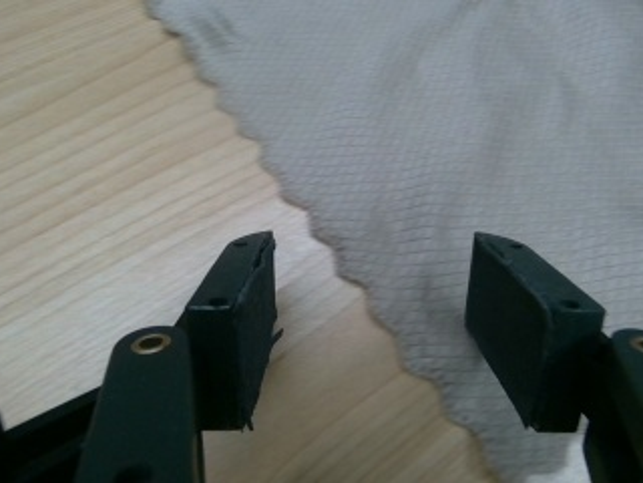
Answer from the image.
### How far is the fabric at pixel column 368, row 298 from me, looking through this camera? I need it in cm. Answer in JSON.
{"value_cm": 10.9}

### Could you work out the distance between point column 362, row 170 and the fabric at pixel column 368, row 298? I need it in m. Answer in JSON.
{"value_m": 0.040}

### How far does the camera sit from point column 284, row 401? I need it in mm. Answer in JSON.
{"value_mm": 98}

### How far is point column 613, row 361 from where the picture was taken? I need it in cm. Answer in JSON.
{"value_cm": 6.1}

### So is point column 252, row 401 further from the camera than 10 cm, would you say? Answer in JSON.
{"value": false}

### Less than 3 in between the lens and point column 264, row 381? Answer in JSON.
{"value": false}

